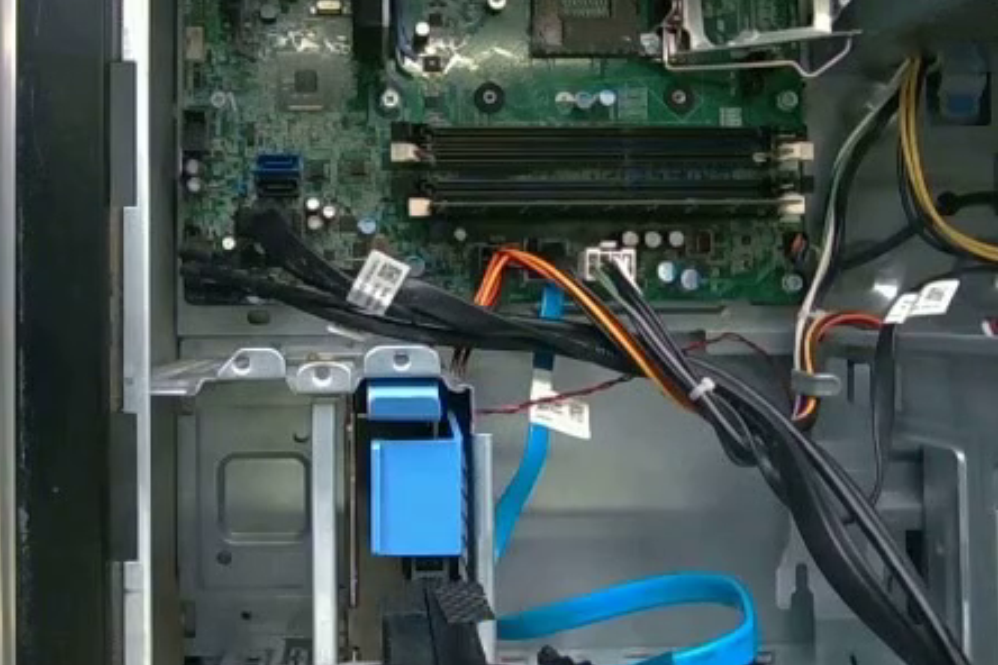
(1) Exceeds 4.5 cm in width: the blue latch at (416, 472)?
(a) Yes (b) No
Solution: (b) No
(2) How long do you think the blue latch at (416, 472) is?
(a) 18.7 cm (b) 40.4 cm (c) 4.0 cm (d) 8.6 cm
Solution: (c) 4.0 cm
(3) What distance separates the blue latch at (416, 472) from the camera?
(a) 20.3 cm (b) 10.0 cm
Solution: (a) 20.3 cm
